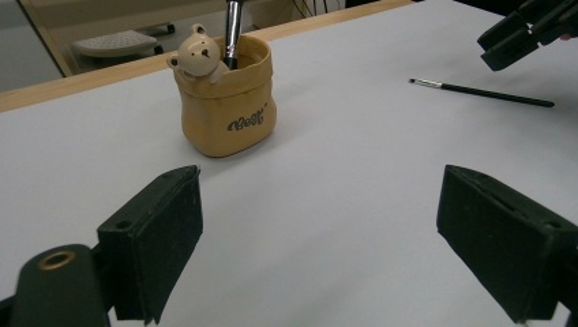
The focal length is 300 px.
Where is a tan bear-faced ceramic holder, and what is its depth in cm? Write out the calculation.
Location: (229, 108)
Opposite edges: (181, 97), (270, 77)
Size in pixels = √((270 - 181)² + (97 - 77)²) = 91 px
True size ≈ 7.2 cm
Depth = focal length · true size / size in pixels = 300 · 7.2 / 91 = 23.7 cm
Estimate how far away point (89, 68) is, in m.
1.63
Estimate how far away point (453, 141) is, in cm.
27.5
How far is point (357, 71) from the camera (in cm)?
37.2
